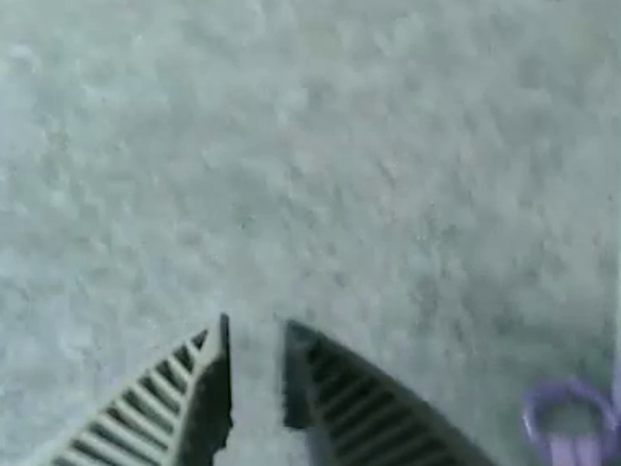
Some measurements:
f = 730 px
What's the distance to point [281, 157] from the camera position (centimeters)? about 24.0 centimetres
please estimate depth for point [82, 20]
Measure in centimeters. about 29.3 centimetres
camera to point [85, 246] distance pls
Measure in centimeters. about 24.5 centimetres
